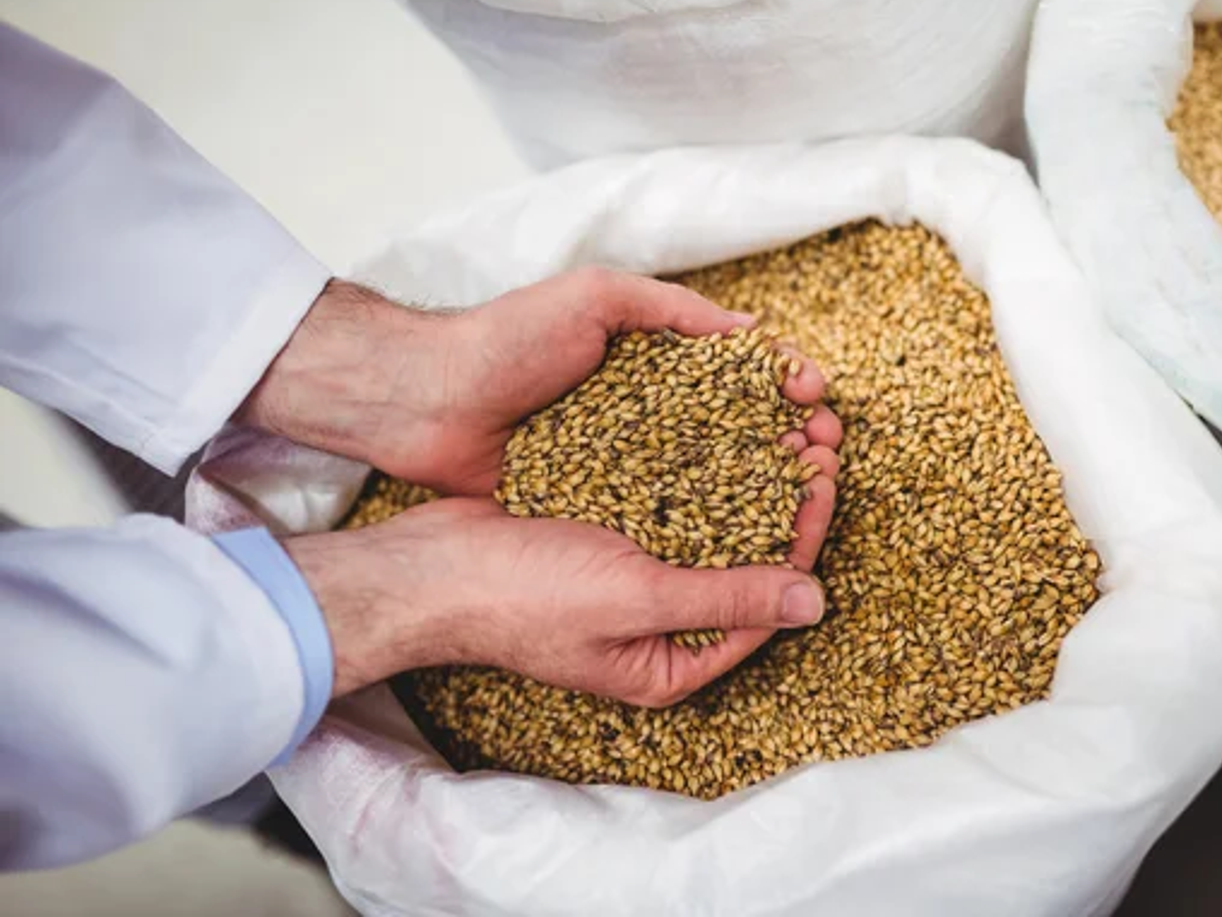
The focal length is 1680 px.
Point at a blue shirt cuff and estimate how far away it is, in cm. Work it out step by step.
Pixel: (294, 617)
Edge pixels: (256, 530), (318, 720)
Span in pixels = sqrt((318 - 256)^2 + (720 - 530)^2) = 200 px
Physical span: about 7.8 cm
Distance from the camera = focal length * physical span / span in pixels = 1680 * 7.8 / 200 = 65.5 cm
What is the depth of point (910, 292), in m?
0.81
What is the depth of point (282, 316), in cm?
74.4
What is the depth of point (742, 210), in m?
0.81
